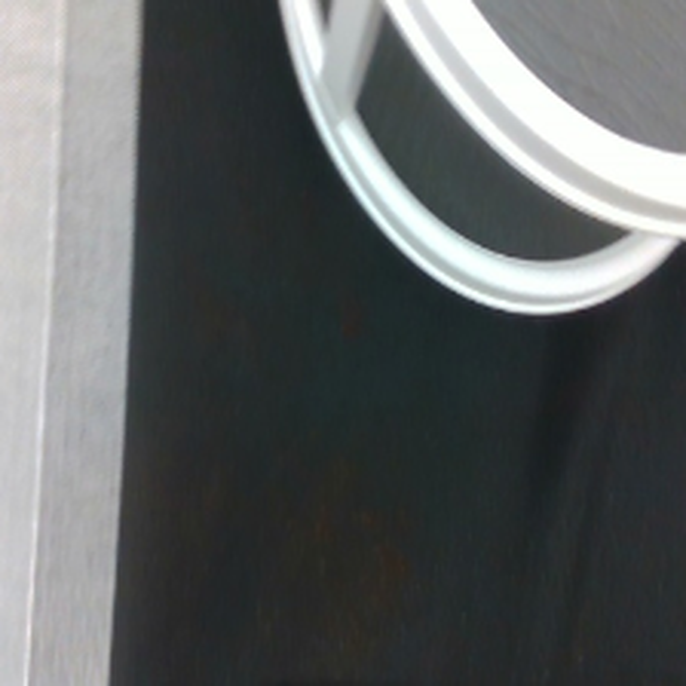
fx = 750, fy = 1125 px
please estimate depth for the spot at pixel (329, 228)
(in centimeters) ~44.4 cm
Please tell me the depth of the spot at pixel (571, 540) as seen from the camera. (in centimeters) ~45.3 cm
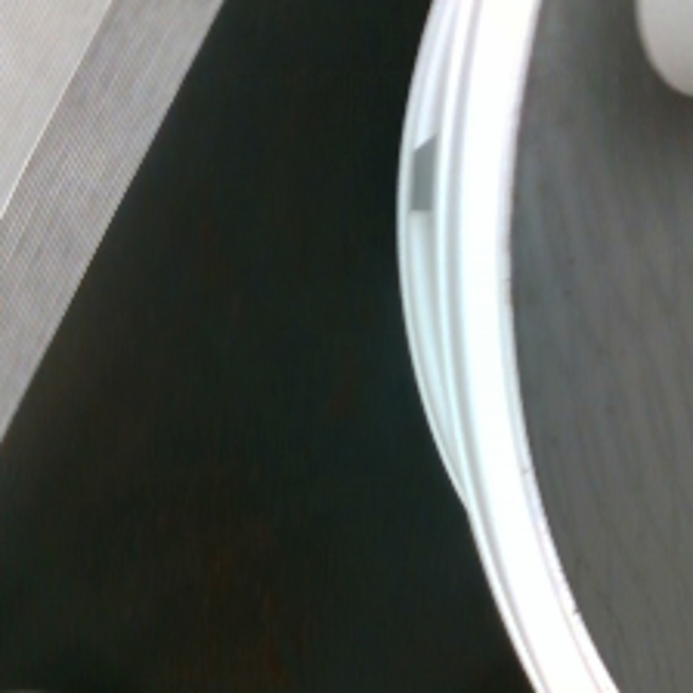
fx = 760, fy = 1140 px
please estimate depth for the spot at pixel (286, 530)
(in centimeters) ~38.8 cm
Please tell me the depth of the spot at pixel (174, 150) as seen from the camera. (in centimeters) ~37.3 cm
